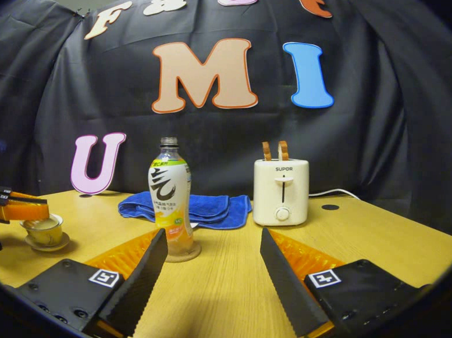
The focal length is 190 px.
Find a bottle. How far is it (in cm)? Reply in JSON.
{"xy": [170, 194], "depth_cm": 24.5}
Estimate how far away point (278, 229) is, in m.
0.36
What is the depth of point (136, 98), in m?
0.68
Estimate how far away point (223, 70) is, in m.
0.61
